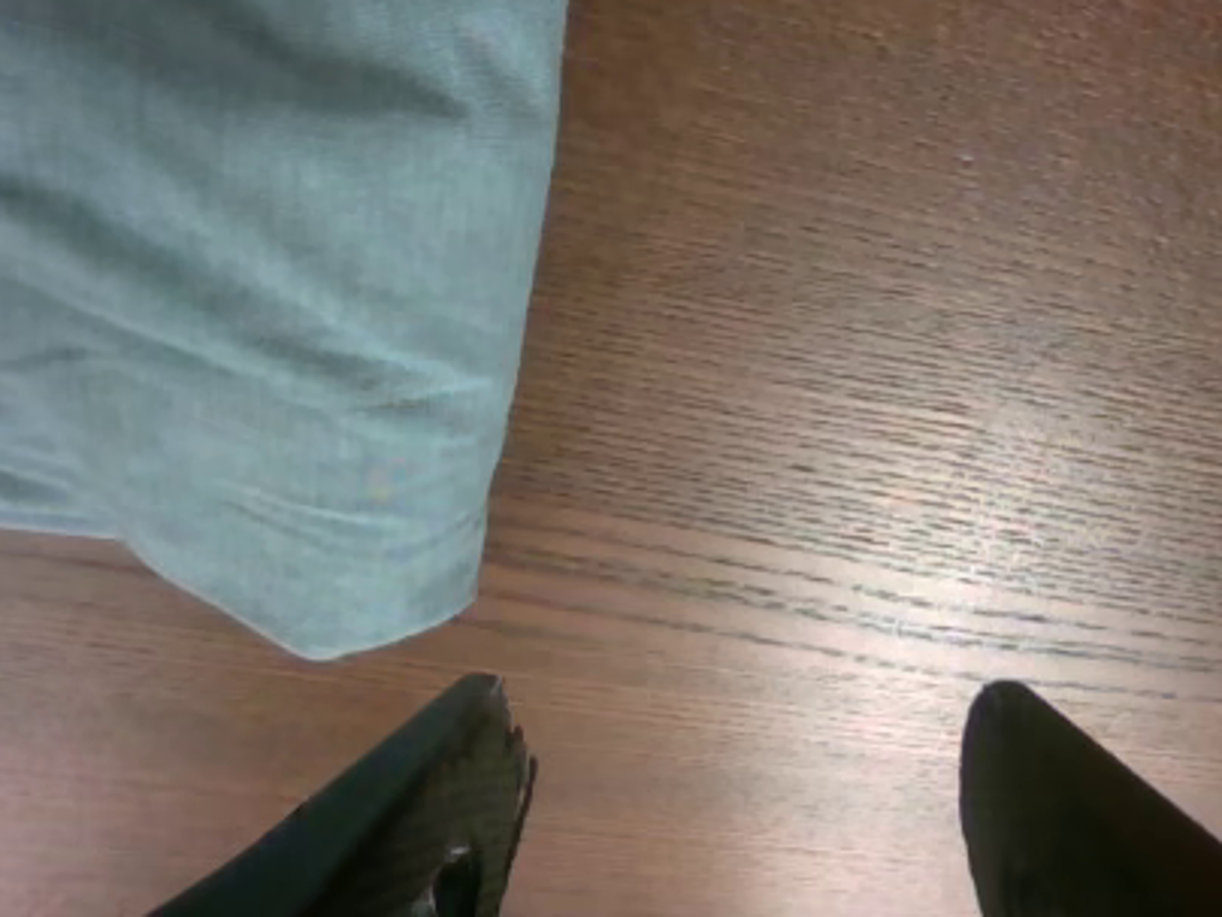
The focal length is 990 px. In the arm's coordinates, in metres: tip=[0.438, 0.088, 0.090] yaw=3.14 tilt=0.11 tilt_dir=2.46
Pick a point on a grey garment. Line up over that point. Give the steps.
Grey garment: at (170, 65)
Where the gripper would land: (695, 309)
Gap right in the image ≈ -0.079 m
Gap up in the image ≈ 0.046 m
Image right, in the arm's axes = (cos(yaw), sin(yaw)) = (cos(3.14), sin(3.14)) = (-1.000, 0.002)
Image up, in the arm's axes = (-sin(yaw), cos(yaw)) = (-0.002, -1.000)
Move = gap right × image right + gap up × image up = -0.079 × (-1.000, 0.002) + 0.046 × (-0.002, -1.000) = (0.079, -0.046) m
New position = tip + move = (0.438, 0.088) + (0.079, -0.046) = (0.517, 0.042) m
Distance to move = √(0.079² + (-0.046)²) = 0.091 m
Lined up before the move (within 0.02 m)? 0.091 ≥ 0.02, so no
